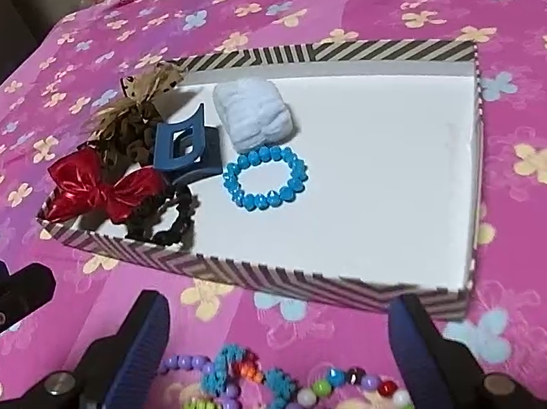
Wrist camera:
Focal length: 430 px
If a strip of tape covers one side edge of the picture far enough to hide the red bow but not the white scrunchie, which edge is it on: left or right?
left
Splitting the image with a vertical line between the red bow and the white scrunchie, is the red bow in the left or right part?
left
